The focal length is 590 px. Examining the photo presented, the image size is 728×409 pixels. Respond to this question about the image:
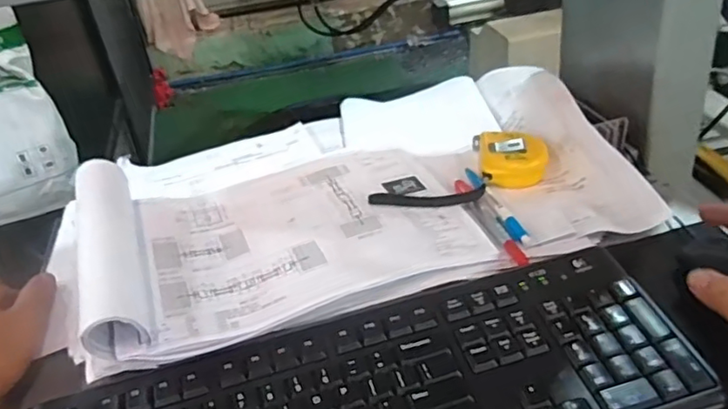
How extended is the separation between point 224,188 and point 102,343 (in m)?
0.226

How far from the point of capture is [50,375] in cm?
45.6

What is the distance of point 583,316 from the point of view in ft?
1.349

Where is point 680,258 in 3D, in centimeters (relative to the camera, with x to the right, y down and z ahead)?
(24.8, 4.3, 46.3)

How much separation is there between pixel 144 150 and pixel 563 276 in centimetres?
242.4

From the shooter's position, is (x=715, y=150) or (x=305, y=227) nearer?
(x=305, y=227)

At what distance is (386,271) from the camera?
17.81 inches

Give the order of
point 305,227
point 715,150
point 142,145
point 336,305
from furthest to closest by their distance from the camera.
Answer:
1. point 142,145
2. point 715,150
3. point 305,227
4. point 336,305

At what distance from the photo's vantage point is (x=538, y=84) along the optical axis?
633 mm

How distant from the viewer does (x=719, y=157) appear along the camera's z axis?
1.310 metres

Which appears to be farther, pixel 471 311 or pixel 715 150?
pixel 715 150

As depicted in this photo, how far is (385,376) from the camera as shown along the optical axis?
1.287ft

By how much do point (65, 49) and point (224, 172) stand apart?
1544 mm

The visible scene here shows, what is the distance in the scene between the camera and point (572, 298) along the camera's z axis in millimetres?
427

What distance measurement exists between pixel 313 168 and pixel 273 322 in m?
0.200

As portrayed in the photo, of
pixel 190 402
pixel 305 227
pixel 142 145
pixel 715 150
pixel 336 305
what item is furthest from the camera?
pixel 142 145

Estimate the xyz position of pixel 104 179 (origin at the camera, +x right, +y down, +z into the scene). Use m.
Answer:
(-0.220, -0.021, 0.498)

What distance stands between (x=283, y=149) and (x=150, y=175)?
0.472 feet

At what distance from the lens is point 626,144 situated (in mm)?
599

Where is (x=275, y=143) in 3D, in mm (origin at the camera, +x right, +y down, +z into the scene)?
(-99, -68, 658)

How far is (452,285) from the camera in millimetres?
448

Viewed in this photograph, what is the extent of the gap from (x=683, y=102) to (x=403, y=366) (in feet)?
1.310

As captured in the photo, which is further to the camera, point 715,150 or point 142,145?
point 142,145
